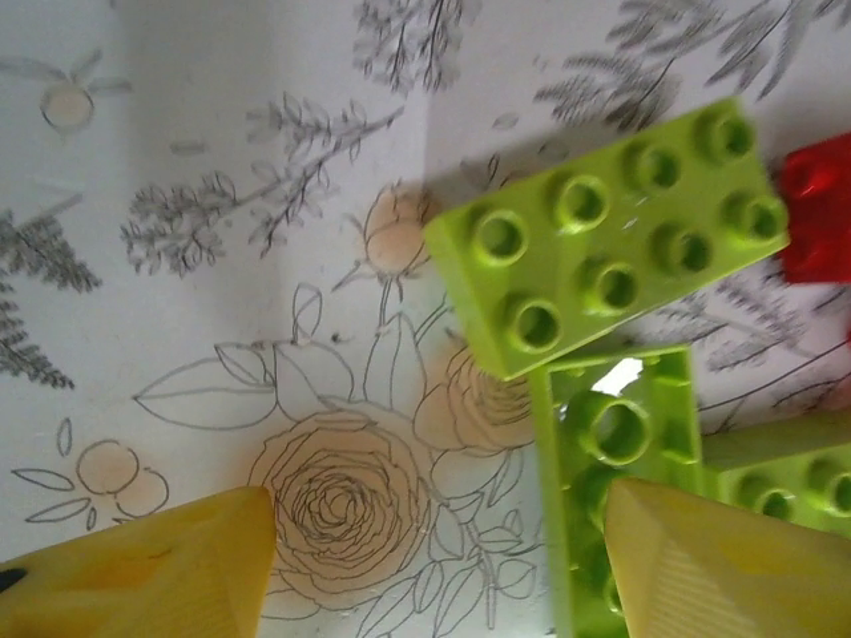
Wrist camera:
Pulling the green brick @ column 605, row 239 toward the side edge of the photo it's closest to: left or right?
Right
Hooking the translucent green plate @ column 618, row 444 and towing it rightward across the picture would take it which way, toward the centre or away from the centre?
Away from the centre
